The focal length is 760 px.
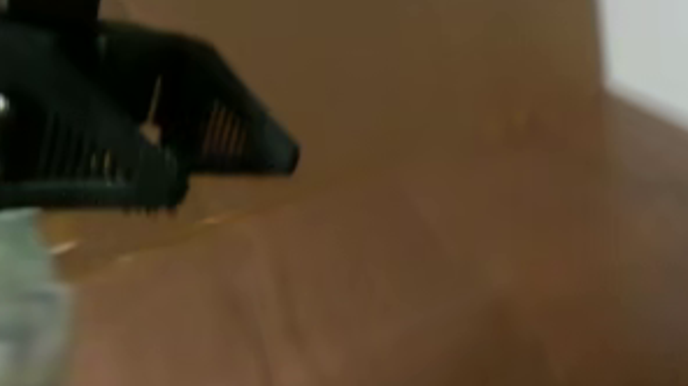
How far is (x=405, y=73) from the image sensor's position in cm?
101.6

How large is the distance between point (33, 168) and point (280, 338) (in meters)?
0.546

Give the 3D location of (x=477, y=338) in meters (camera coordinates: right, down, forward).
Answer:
(0.125, 0.135, 0.688)

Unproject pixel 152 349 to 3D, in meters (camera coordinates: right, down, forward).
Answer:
(-0.212, 0.176, 0.847)

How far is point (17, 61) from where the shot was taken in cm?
25.5

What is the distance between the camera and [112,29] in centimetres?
32.2

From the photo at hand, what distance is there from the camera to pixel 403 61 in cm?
100.8

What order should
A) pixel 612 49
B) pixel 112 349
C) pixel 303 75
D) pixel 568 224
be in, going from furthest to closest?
1. pixel 612 49
2. pixel 303 75
3. pixel 112 349
4. pixel 568 224

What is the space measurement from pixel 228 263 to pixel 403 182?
0.253m

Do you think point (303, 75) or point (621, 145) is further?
point (303, 75)

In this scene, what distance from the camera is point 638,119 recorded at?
964 millimetres

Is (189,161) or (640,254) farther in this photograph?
(640,254)

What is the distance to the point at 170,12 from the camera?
925mm

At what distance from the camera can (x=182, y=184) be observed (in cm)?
25.8

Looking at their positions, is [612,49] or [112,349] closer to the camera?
[112,349]

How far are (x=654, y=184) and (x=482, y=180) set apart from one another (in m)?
0.215

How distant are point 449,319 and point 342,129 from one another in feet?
1.239

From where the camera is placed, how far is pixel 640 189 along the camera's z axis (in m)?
0.818

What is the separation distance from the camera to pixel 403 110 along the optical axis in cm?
103.3

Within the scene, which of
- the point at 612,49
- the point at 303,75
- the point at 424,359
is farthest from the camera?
the point at 612,49

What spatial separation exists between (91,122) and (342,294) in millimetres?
591

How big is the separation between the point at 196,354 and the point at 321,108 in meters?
0.369

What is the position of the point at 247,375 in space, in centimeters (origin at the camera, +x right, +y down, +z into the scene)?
(-9.4, 18.2, 74.9)
